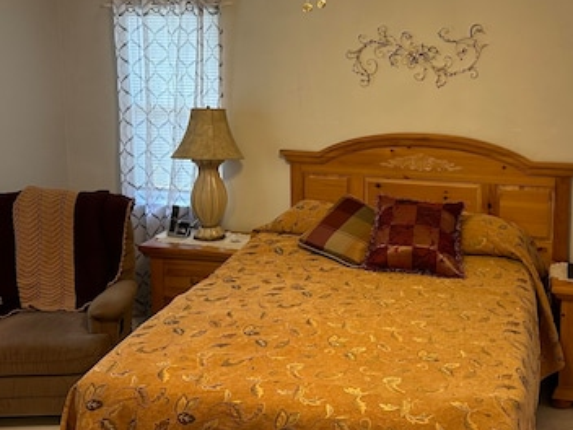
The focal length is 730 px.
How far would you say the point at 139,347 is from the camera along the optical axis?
101 inches

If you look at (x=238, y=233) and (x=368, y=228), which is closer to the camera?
(x=368, y=228)

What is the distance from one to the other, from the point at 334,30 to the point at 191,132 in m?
0.95

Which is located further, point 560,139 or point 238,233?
point 238,233

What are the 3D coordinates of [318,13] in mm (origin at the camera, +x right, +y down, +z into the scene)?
(172, -1093, 3884)

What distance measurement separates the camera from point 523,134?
143 inches

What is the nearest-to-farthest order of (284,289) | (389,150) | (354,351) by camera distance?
(354,351)
(284,289)
(389,150)

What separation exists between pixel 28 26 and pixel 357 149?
2041 millimetres

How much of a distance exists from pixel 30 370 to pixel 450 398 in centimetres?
199

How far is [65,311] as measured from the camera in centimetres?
376

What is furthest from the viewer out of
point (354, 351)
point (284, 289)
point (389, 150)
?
point (389, 150)

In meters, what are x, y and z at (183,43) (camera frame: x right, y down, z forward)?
(-0.58, -0.98, 4.12)

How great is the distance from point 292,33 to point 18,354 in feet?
6.86

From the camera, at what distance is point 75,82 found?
14.8 feet

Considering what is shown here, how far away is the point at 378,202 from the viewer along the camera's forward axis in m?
3.69

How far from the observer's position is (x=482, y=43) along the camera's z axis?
3.62 m

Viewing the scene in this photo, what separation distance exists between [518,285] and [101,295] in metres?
1.91

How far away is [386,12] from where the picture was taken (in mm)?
3756

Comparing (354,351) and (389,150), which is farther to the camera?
(389,150)

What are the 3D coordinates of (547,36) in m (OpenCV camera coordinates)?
(1.31, -0.89, 3.51)

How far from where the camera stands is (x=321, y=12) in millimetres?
3886

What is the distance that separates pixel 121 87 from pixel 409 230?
76.8 inches

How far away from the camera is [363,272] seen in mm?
3353
